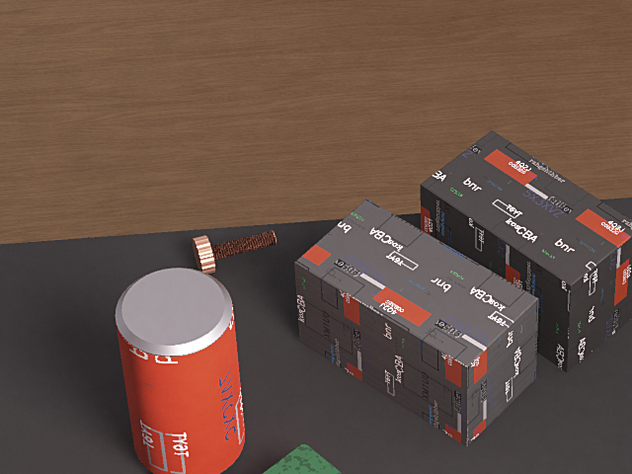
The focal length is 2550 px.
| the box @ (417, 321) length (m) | 0.15 |
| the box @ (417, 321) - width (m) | 0.10 |
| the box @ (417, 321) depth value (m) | 1.48 |
